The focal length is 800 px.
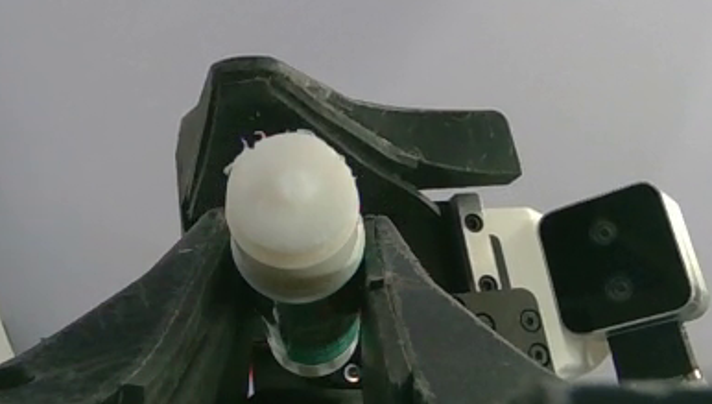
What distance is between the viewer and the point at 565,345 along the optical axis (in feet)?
0.835

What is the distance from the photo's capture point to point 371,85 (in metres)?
0.874

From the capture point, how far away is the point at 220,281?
115 millimetres

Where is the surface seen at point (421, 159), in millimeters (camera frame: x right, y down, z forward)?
(17, -12, 213)

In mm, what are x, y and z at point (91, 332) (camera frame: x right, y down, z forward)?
(-30, 15, 89)

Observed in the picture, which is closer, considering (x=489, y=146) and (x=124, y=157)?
(x=489, y=146)

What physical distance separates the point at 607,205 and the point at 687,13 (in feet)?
2.419

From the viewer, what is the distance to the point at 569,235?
26.2cm

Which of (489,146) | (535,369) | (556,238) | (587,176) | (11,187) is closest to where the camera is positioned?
(535,369)

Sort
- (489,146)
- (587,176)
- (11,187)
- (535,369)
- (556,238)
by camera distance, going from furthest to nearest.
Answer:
(587,176), (11,187), (556,238), (489,146), (535,369)

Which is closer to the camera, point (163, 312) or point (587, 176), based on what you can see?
point (163, 312)

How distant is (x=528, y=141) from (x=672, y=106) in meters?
0.173

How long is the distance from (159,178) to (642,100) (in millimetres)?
553

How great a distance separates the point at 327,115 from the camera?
0.171m

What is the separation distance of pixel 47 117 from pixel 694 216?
0.741 metres

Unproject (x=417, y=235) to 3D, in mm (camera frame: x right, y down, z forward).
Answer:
(18, 10, 242)

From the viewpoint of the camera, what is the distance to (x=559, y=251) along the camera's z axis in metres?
0.263

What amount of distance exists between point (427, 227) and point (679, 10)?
0.773 m

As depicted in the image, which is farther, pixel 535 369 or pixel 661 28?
pixel 661 28

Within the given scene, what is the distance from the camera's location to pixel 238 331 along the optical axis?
0.134m

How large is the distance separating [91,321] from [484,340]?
45mm

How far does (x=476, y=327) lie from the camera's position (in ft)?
0.309

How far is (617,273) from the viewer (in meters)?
0.253
